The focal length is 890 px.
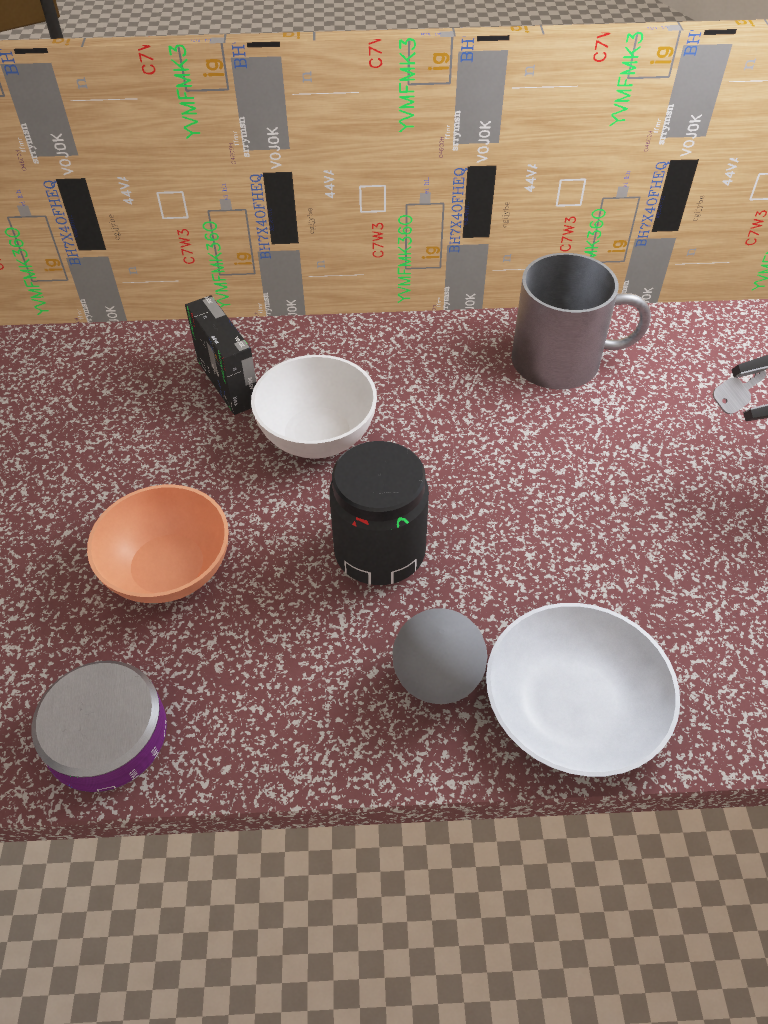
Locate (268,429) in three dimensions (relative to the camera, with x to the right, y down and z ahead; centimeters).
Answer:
(-9.7, -6.9, 74.9)

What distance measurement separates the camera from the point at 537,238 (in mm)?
1116

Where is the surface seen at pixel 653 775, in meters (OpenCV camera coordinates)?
(0.184, 0.180, 0.610)

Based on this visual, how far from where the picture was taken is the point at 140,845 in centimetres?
145.4

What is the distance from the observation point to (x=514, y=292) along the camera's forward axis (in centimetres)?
118.0

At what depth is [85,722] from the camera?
599mm

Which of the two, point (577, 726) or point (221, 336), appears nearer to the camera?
point (577, 726)

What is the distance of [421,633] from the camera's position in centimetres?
60.7

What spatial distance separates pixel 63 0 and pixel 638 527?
11.978ft

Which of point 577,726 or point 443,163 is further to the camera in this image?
point 443,163

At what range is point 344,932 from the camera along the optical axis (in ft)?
4.496

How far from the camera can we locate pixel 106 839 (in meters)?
1.460

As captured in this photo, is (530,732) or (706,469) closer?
(530,732)

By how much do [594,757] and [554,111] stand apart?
72.0cm

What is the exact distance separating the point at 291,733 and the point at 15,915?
102.7 cm

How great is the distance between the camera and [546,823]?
1472 millimetres

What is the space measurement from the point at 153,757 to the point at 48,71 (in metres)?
0.727
